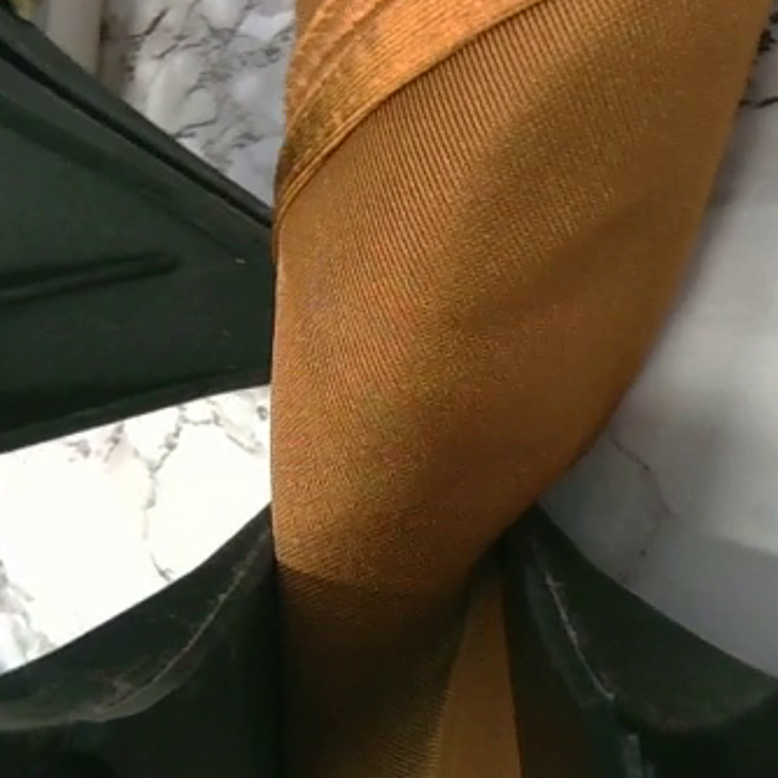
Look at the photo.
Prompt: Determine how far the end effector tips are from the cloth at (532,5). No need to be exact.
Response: My estimate: 8cm.

